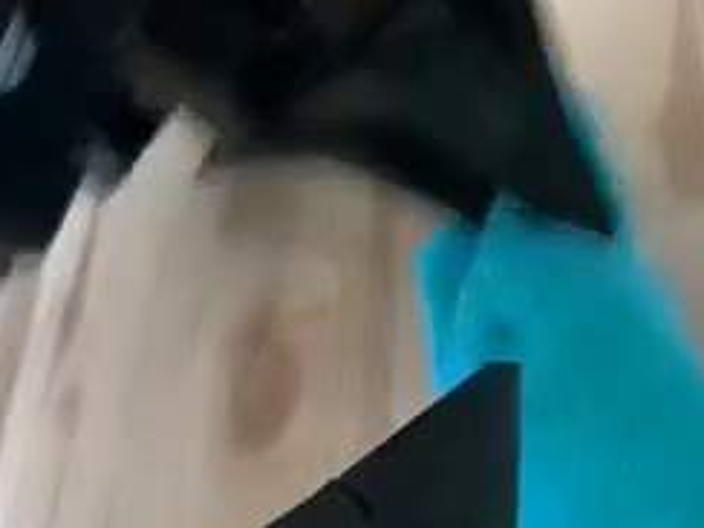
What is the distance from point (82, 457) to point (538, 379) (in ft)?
0.36

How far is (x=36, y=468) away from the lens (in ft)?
0.80

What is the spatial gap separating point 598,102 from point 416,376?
0.09 m

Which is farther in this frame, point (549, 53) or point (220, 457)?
point (220, 457)

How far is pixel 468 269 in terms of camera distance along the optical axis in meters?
0.23

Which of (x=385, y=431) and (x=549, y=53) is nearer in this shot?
(x=549, y=53)

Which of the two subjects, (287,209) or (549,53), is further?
(287,209)

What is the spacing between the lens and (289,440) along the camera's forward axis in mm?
224

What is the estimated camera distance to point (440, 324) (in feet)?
0.73

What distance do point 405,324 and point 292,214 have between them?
0.153ft

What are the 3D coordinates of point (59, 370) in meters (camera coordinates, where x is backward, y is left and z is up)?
(-0.255, 0.070, -0.026)

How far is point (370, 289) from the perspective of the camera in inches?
9.28

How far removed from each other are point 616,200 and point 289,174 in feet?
0.29

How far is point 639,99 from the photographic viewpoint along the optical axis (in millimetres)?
234

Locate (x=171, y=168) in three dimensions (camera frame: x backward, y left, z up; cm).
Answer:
(-27.4, 4.7, 2.6)

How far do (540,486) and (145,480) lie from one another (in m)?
0.09

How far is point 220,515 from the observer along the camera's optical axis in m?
0.22

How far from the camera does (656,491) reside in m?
0.19

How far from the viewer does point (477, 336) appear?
216 millimetres

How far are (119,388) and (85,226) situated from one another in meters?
0.05

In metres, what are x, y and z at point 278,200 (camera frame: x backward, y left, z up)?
(-0.258, 0.018, 0.017)
